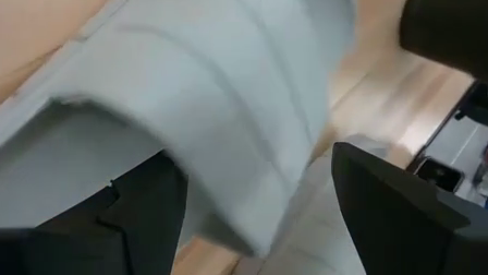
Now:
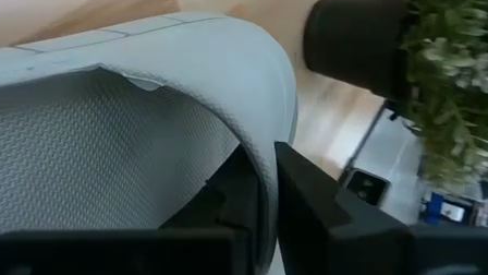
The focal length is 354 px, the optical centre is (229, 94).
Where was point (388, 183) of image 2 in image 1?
[463, 175]
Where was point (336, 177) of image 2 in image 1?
[404, 165]
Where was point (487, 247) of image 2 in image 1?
on the gripper
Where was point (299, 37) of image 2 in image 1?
[398, 14]
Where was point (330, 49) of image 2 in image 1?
[431, 29]
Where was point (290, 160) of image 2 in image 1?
on the gripper
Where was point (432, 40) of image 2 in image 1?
out of view
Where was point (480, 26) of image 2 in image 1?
out of view
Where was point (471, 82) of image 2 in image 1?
out of view
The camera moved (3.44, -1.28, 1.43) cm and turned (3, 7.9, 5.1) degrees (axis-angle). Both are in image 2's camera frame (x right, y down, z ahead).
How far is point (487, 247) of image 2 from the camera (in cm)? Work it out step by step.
Same point in image 1: it moves with the camera, so can't triangulate
Estimated depth ~ 3.5 cm
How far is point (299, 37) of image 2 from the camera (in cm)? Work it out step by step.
Same point in image 1: (398, 14)
Lens distortion: small
Corrected for the turn = (398, 14) rotated by (-3, -7.9, -5.1) degrees = (334, 25)
Shift in x = 334 - 299 = 35 px
Pixels from centre = 334 - 229 = 105 px
Depth = (focal length * move right - pixels from centre * move ahead) / shift = (354 * 3.44 - 105 * 1.43) / 35 = (1217.76 - 150.15) / 35 = 1067.61 / 35 = 30.5 cm
